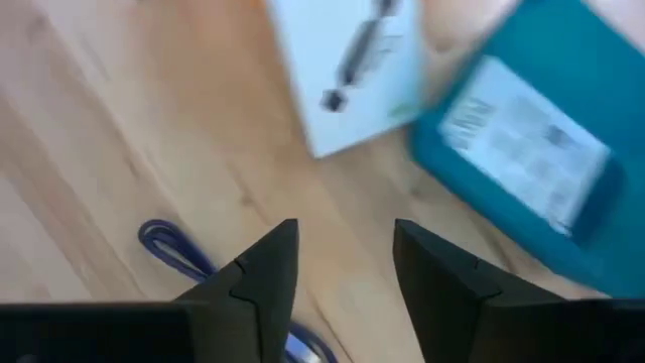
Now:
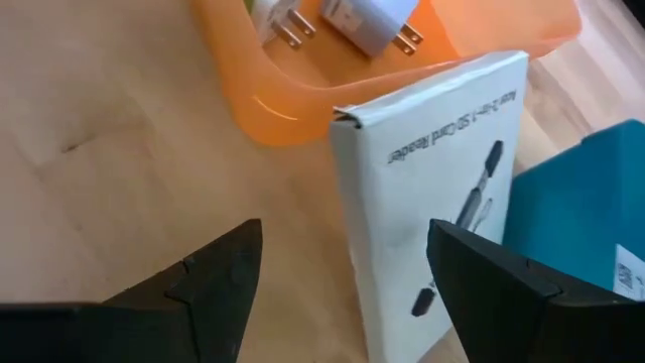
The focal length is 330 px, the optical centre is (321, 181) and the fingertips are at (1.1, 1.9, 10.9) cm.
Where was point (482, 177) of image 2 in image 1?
[380, 13]
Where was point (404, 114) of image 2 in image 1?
out of view
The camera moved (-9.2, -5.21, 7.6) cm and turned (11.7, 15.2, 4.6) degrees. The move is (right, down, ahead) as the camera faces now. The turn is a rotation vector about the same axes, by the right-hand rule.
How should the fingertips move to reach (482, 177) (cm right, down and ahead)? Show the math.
Same point in image 1: (380, 13)
Lens distortion: small
Without the rotation = (380, 13) rotated by (-11.7, -15.2, -4.6) degrees = (280, 91)
Shift in x = 280 - 482 = -202 px
Pixels from centre = 280 - 321 = -41 px
Depth = (focal length · move right - pixels from centre · move ahead) / shift = (330 · (-9.2) - (-41) · 7.6) / (-202) = (-3036 - (-311.6)) / (-202) = -2724.4 / (-202) = 13.5 cm
Right of the camera = (x - centre x) · depth / focal length = (482 - 321) · 13.5 / 330 = 6.6 cm
Down from the camera = (y - centre y) · depth / focal length = (177 - 181) · 13.5 / 330 = -0.2 cm
From the fingertips = (right, down, depth) - fingertips = (6.6, -0.2, 13.5) - (1.1, 1.9, 10.9) = (5.5, -2.1, 2.6) cm
If I closed now, would that point be between the fingertips? no
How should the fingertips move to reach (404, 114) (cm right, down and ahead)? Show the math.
Same point in image 1: out of view, so can't triangulate
Depth ≈ 9.3 cm
Right of the camera = (x - centre x) · depth / focal length = (404 - 321) · 9.3 / 330 = 2.3 cm
Down from the camera = (y - centre y) · depth / focal length = (114 - 181) · 9.3 / 330 = -1.9 cm
From the fingertips = (right, down, depth) - fingertips = (2.3, -1.9, 9.3) - (1.1, 1.9, 10.9) = (1.2, -3.8, -1.6) cm
If I closed now, would that point be between the fingertips? no
